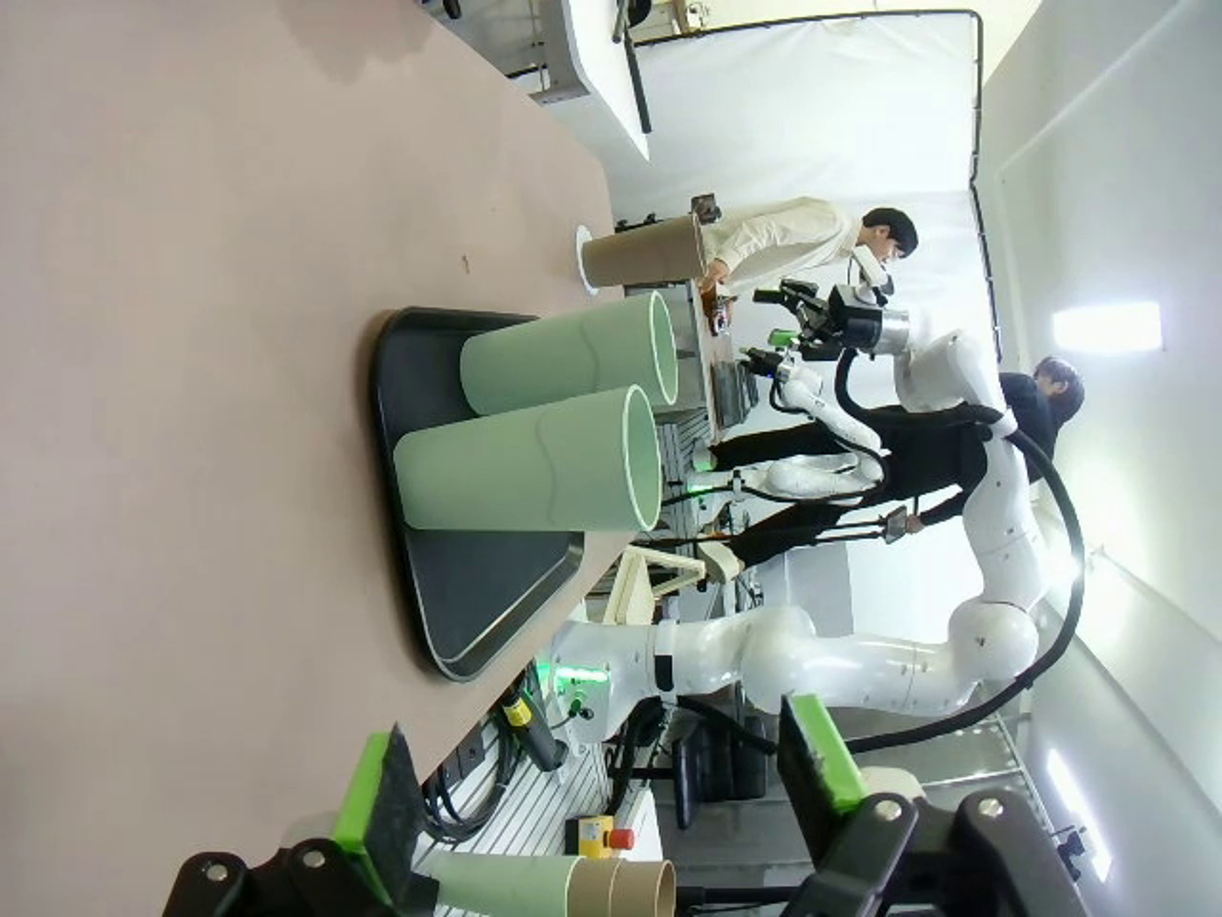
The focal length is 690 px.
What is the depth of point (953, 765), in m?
3.205
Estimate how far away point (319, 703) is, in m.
0.328
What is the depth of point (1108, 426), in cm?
281.3
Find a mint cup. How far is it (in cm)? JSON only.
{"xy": [575, 463], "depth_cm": 36.6}
